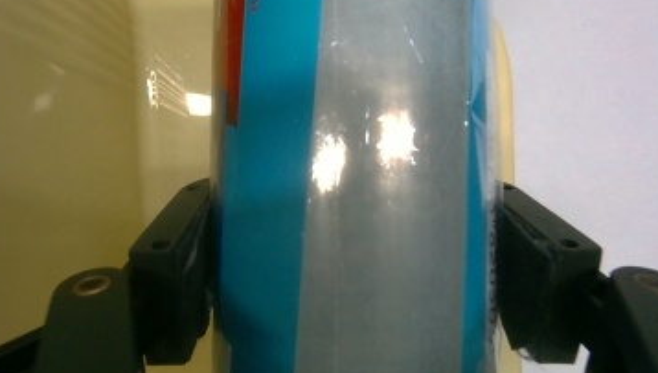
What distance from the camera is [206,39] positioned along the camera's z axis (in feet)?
0.831

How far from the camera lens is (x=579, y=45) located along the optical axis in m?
0.297

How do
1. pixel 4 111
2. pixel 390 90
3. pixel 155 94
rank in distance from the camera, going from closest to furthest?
pixel 390 90
pixel 4 111
pixel 155 94

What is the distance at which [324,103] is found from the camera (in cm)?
6.8

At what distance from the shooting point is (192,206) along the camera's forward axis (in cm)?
8.2

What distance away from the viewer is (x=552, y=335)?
0.074m

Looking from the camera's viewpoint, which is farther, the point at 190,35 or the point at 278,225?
the point at 190,35

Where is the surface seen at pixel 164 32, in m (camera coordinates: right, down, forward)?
(-0.106, -0.099, 0.248)

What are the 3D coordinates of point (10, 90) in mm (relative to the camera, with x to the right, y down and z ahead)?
(-131, -39, 155)

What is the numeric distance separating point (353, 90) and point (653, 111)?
1.134 feet

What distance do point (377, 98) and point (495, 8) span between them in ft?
0.873

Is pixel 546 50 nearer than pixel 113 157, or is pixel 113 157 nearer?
pixel 113 157

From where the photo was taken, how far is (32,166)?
0.166 meters

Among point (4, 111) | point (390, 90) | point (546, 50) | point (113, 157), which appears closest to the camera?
point (390, 90)

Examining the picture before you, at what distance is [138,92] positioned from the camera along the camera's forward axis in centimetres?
24.9

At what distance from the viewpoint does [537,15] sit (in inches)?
11.41

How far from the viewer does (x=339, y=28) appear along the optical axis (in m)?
0.068

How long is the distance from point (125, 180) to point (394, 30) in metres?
0.219

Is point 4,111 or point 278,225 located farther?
point 4,111

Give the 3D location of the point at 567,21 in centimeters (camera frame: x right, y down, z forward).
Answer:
(17.2, -12.0, 29.4)

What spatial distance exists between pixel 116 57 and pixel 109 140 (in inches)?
2.01

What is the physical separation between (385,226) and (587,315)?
0.038 m
